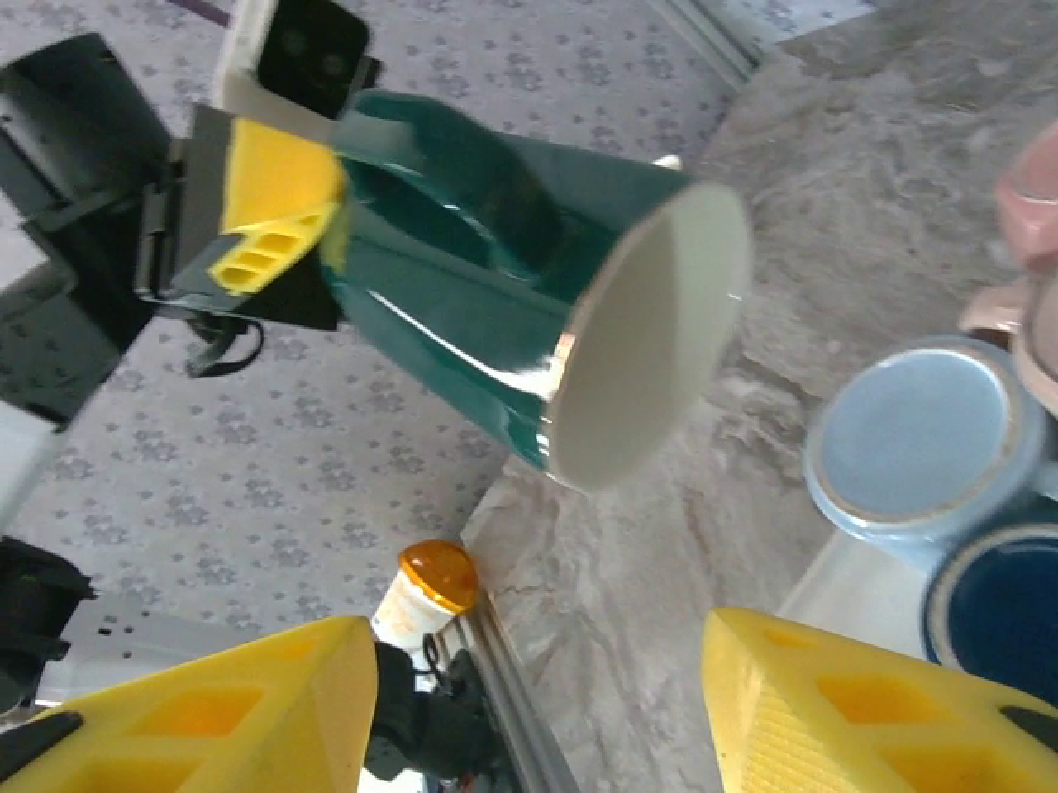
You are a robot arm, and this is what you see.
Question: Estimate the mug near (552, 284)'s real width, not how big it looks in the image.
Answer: Probably around 6.9 cm.

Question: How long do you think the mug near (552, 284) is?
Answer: 12.1 cm.

